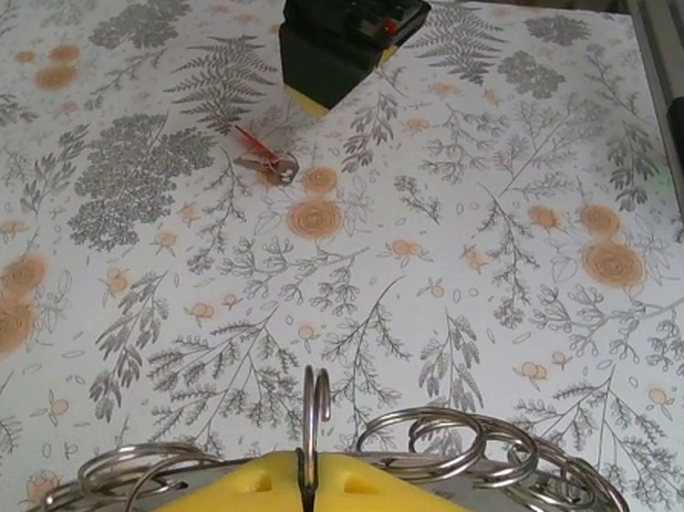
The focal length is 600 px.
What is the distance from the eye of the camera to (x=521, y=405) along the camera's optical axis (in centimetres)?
33.7

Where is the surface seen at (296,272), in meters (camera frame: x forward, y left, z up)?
(0.395, 0.031, -0.011)

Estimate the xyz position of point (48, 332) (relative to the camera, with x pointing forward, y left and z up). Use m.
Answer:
(0.358, 0.184, -0.048)

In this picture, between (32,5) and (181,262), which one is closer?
(181,262)

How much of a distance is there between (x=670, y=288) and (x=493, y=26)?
0.332m

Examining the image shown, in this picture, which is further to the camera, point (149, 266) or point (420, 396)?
point (149, 266)

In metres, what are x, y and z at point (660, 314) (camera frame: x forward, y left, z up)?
(0.382, -0.197, -0.036)

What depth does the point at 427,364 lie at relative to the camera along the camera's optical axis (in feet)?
1.158

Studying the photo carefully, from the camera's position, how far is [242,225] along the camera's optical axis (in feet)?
1.385

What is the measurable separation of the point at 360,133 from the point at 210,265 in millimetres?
176

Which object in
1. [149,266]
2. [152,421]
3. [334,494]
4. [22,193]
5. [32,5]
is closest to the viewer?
[334,494]

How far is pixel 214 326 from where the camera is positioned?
0.365 meters

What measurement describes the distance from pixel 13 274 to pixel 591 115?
46.7cm

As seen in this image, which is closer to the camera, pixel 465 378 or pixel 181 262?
pixel 465 378

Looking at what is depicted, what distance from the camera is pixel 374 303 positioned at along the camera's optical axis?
14.98 inches

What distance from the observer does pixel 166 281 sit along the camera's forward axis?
386mm

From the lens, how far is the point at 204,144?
47.9cm

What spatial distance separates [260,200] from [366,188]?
0.079m

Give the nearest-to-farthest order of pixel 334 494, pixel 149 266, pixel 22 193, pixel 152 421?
pixel 334 494 → pixel 152 421 → pixel 149 266 → pixel 22 193

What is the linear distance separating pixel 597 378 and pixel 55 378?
0.315m

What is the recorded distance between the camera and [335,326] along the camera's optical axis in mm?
368

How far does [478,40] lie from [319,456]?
571 millimetres

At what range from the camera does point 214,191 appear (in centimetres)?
44.4
